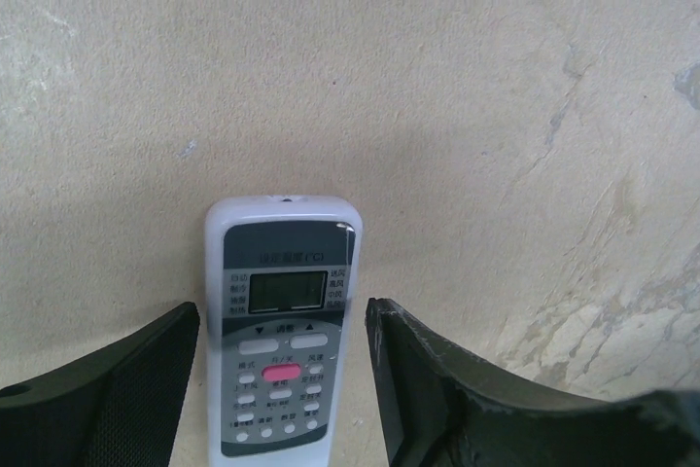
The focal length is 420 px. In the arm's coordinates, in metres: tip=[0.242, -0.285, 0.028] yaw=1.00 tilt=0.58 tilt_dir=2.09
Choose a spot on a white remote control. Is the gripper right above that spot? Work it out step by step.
White remote control: pixel (282, 240)
Spot straight below the gripper: (288, 305)
Offset right in the picture ≈ -0.002 m
Offset up in the picture ≈ 0.025 m
Picture right, in the arm's axes = (cos(yaw), sin(yaw)) = (cos(1.00), sin(1.00)) = (0.540, 0.841)
Picture up, in the arm's axes = (-sin(yaw), cos(yaw)) = (-0.841, 0.540)
Move = offset right * picture right + offset up * picture up = -0.002 * (0.540, 0.841) + 0.025 * (-0.841, 0.540) = (-0.022, 0.012) m
Goal = tip + move = (0.242, -0.285) + (-0.022, 0.012) = (0.220, -0.273) m
Distance to move = sqrt((-0.022)^2 + 0.012^2) = 0.025 m
Lined up (within 0.02 m)? 0.025 >= 0.02, so no
